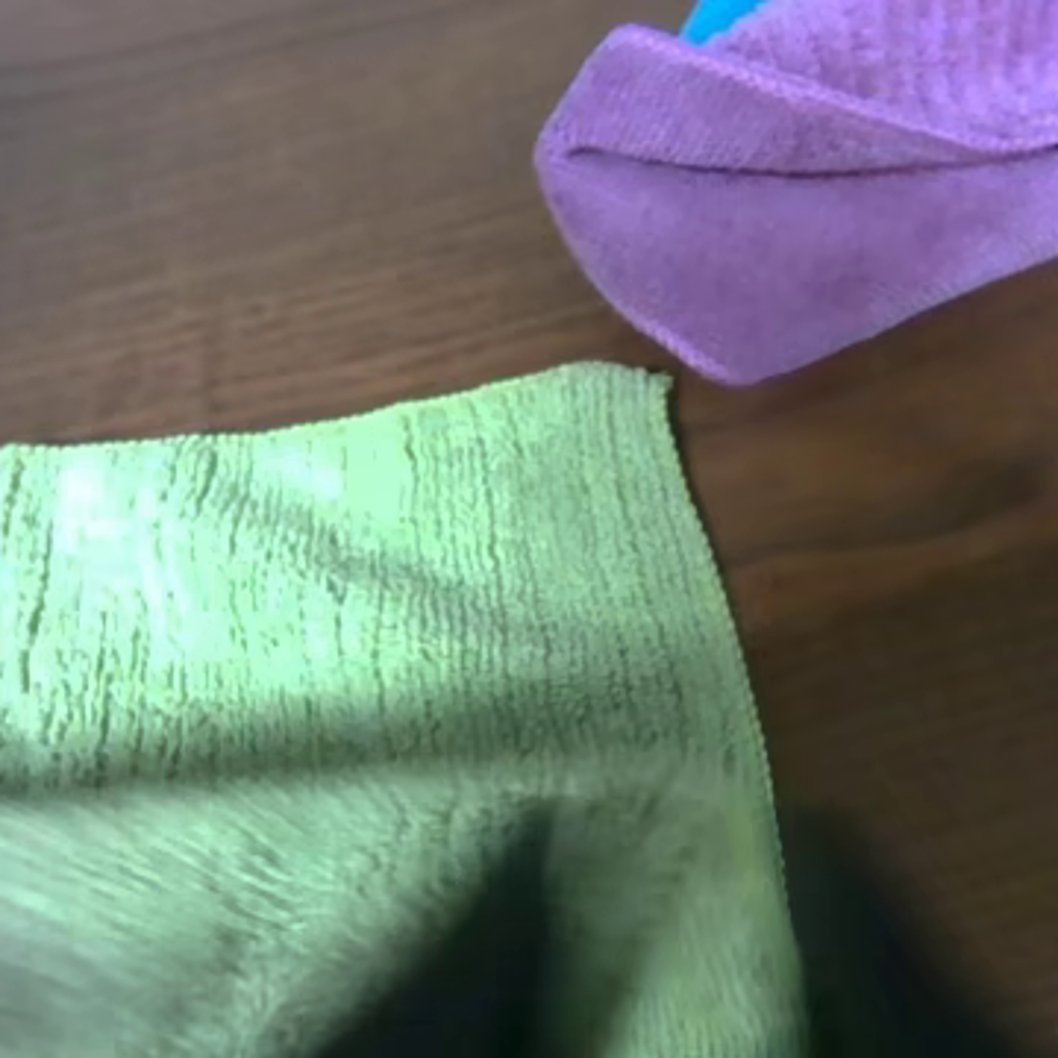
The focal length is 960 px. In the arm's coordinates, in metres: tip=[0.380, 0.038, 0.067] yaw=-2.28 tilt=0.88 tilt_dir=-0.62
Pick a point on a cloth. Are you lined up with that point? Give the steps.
Cloth: pixel (180, 689)
Going straight down, the gripper lands at: (715, 915)
Offset right in the picture: about -0.105 m
Offset up in the picture: about 0.041 m
Picture right, in the arm's axes = (cos(yaw), sin(yaw)) = (cos(-2.28), sin(-2.28)) = (-0.651, -0.759)
Picture up, in the arm's axes = (-sin(yaw), cos(yaw)) = (0.759, -0.651)
Move = offset right * picture right + offset up * picture up = -0.105 * (-0.651, -0.759) + 0.041 * (0.759, -0.651) = (0.099, 0.053) m
Goal = tip + move = (0.380, 0.038) + (0.099, 0.053) = (0.479, 0.091) m
Distance to move = sqrt(0.099^2 + 0.053^2) = 0.112 m
Lined up (within 0.02 m)? 0.112 >= 0.02, so no
